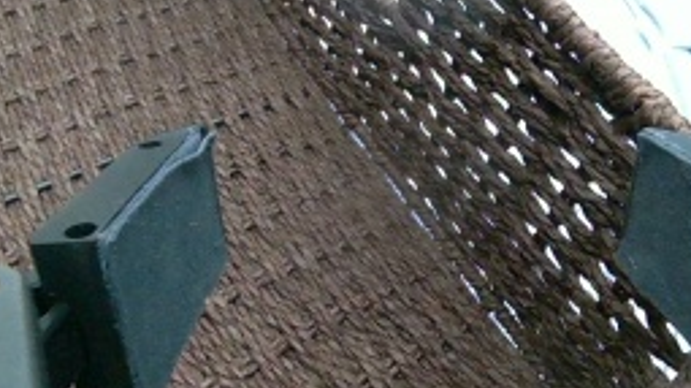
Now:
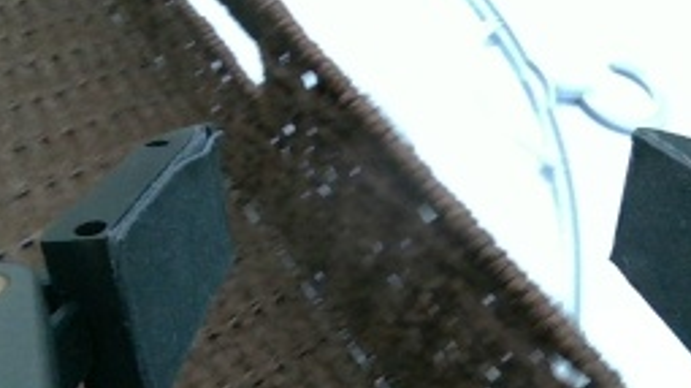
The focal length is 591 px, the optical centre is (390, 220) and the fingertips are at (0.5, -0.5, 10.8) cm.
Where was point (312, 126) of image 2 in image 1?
[456, 29]
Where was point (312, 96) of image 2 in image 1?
out of view
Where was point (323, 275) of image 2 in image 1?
[433, 205]
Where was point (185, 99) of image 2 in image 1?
[290, 21]
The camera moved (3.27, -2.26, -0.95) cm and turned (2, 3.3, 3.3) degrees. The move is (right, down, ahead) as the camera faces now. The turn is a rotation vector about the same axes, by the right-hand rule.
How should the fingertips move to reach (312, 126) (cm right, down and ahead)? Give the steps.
Match in image 1: (456, 29)
Lens distortion: small
Without the rotation = (456, 29) rotated by (-2, -3.3, -3.3) degrees = (411, 50)
Disparity in x = 411 - 312 = 99 px
Pixels from centre = 411 - 390 = 21 px
Depth = (focal length * move right - pixels from centre * move ahead) / disparity = (591 * 3.27 - 21 * (-0.95)) / 99 = (1932.57 - (-19.95)) / 99 = 1952.52 / 99 = 19.7 cm
Right of the camera = (x - centre x) * depth / focal length = (312 - 390) * 19.7 / 591 = -2.6 cm
Down from the camera = (y - centre y) * depth / focal length = (126 - 220) * 19.7 / 591 = -3.1 cm
From the fingertips = (right, down, depth) - fingertips = (-2.6, -3.1, 19.7) - (0.5, -0.5, 10.8) = (-3.1, -2.6, 8.9) cm
Between the fingers? no
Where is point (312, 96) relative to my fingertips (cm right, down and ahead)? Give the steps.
Match in image 1: out of view, so can't triangulate
Depth: about 17.7 cm
Right of the camera = (x - centre x) * depth / focal length = (312 - 390) * 17.7 / 591 = -2.3 cm
Down from the camera = (y - centre y) * depth / focal length = (96 - 220) * 17.7 / 591 = -3.7 cm
From the fingertips = (right, down, depth) - fingertips = (-2.3, -3.7, 17.7) - (0.5, -0.5, 10.8) = (-2.8, -3.2, 6.9) cm
Between the fingers? no
